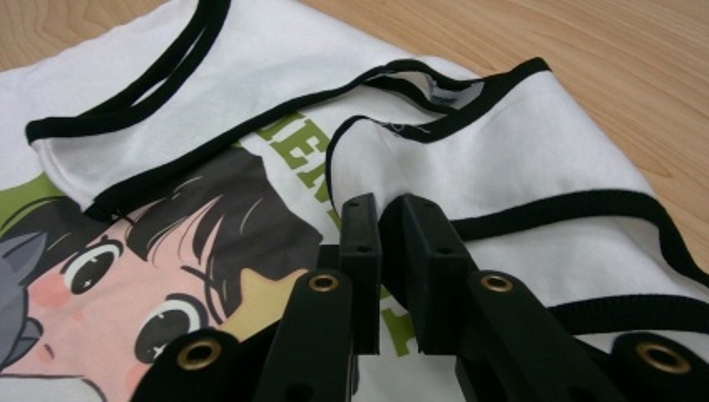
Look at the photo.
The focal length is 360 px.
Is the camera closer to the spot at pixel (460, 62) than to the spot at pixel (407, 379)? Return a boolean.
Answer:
False
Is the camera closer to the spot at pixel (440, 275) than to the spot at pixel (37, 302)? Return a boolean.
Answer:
True
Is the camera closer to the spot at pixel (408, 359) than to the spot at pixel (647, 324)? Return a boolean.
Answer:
False
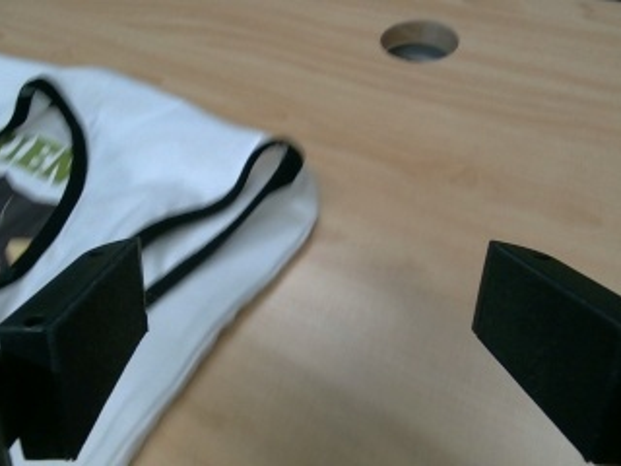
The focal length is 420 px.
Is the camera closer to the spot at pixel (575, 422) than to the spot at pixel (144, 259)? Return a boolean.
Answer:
True
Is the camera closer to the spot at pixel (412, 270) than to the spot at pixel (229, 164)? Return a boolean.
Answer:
True
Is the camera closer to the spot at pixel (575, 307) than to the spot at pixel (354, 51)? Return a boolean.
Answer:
True
